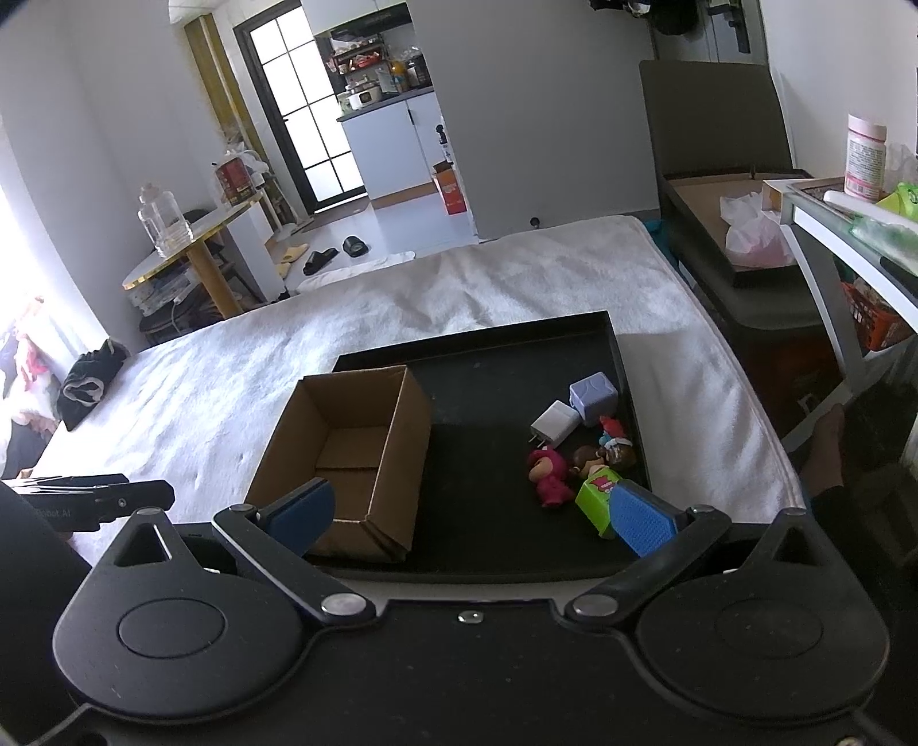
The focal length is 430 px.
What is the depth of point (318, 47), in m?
2.247
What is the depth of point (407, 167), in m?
2.531
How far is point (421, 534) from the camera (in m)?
0.393
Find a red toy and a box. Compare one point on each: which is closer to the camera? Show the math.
Red toy: pixel (546, 465), depth ≈ 38.5 cm
Box: pixel (358, 428), depth ≈ 50.7 cm
Comparison: 38.5 < 50.7
Closer: red toy
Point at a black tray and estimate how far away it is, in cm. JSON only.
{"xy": [482, 527], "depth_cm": 38.3}
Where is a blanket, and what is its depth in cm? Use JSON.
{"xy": [189, 415], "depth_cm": 68.9}
